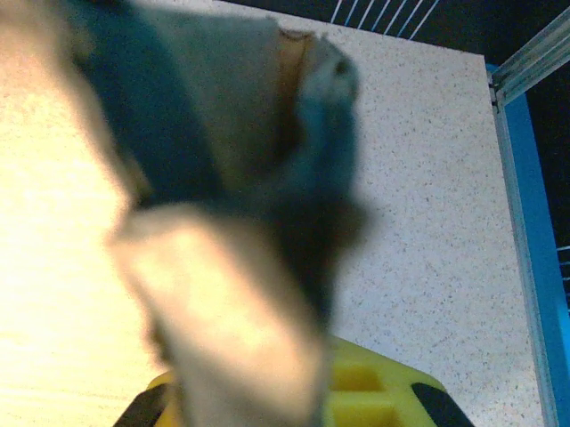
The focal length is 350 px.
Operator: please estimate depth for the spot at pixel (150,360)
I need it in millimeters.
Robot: That's 294 mm.
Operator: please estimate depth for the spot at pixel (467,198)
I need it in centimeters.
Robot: About 41.2 cm.
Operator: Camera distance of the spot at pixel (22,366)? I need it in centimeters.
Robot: About 27.3 cm.
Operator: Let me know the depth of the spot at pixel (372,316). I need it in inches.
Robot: It's roughly 13.7 in from the lens.
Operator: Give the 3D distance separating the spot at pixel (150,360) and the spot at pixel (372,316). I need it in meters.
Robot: Just about 0.210 m.
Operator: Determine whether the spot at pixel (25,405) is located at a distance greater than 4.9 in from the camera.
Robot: yes
